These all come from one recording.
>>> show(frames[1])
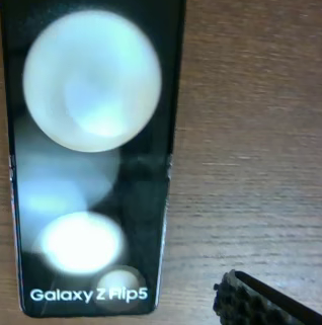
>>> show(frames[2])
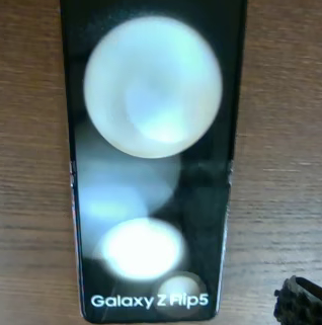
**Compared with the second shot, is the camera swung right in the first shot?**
yes

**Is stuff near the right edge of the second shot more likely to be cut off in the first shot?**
no

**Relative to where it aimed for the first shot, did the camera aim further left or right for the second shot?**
left

